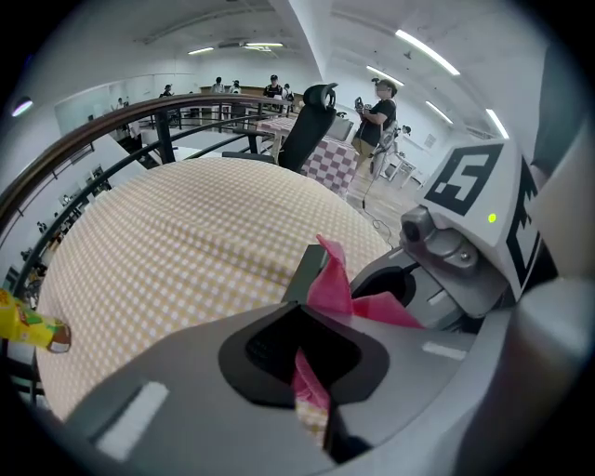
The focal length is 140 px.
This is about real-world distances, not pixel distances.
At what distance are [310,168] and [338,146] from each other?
0.37 metres

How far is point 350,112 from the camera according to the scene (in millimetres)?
4338

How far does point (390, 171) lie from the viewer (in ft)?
11.71

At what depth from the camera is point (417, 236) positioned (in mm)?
91

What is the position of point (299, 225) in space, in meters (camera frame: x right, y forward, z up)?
(0.005, 0.357, 0.024)

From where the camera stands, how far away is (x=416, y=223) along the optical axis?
9.0cm

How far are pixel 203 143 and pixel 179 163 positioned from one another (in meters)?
3.96

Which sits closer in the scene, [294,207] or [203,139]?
[294,207]

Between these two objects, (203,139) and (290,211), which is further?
(203,139)

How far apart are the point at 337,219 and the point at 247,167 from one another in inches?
14.64

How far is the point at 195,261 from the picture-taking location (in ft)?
0.76

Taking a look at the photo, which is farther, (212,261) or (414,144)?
(414,144)

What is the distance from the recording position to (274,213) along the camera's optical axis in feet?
1.18

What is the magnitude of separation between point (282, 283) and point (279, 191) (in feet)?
0.93

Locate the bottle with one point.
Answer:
(25, 325)

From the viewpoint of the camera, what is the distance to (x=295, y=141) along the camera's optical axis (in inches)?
35.06

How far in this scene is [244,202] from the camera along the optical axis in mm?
358

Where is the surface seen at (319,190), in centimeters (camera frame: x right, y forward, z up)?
(8.0, 50.4, 16.7)
